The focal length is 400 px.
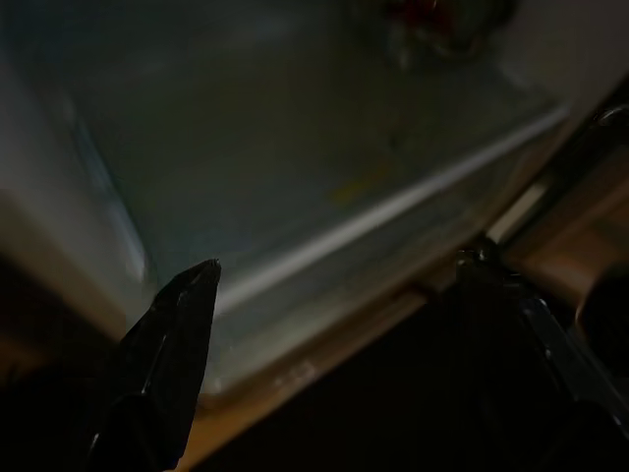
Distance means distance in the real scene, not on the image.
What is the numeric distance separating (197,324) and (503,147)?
35.6cm

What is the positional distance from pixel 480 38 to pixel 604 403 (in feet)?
1.383

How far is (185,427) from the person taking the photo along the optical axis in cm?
7.9

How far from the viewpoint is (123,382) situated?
68 mm

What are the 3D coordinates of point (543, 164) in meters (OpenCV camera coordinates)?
(0.279, -0.079, 0.481)

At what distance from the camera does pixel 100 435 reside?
0.212 ft

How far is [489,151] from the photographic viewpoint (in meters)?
0.352

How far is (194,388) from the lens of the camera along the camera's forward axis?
0.283 feet

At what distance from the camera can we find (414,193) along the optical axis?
302 mm

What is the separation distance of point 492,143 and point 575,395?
0.341 metres

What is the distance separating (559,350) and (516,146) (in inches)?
14.16

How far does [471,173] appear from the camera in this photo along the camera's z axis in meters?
0.344

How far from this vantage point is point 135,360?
71mm

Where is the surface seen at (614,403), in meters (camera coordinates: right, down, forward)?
(0.047, 0.027, 0.062)

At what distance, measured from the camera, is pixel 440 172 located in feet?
1.056

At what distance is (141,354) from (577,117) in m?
0.474

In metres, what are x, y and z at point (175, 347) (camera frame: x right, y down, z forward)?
(-0.026, 0.022, 0.075)
